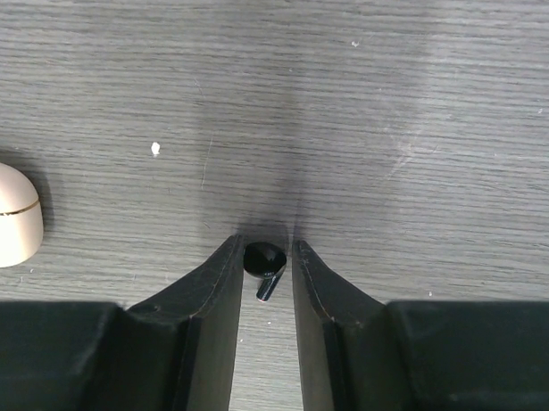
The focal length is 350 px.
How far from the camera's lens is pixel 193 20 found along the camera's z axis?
0.12 meters

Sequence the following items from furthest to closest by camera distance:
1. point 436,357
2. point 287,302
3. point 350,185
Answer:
point 287,302, point 350,185, point 436,357

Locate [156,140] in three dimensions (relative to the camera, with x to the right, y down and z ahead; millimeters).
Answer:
(-45, -25, 134)

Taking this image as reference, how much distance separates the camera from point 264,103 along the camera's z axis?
0.13 m

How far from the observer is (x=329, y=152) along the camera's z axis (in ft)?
0.43

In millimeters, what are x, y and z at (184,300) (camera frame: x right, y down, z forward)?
(-21, 22, 82)

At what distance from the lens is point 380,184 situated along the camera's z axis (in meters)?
0.14

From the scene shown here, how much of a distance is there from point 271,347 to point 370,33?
146mm

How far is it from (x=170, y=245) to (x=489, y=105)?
0.447ft

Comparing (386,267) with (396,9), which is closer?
(396,9)

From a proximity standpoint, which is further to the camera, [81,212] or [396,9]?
[81,212]

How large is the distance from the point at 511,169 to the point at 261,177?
3.73 inches

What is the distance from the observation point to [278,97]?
0.12 meters

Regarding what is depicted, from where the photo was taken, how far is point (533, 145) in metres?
0.13

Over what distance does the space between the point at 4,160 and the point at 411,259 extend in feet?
0.57

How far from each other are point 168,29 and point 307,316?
4.04 inches

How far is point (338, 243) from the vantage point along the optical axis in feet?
0.49

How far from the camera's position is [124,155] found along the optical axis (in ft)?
0.45

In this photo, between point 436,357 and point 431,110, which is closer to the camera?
point 436,357

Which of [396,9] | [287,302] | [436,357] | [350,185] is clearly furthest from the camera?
[287,302]

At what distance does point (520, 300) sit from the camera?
15.5 cm

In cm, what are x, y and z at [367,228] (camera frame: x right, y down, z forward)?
(3.8, 1.0, 14.5)

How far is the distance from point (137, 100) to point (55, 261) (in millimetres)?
89
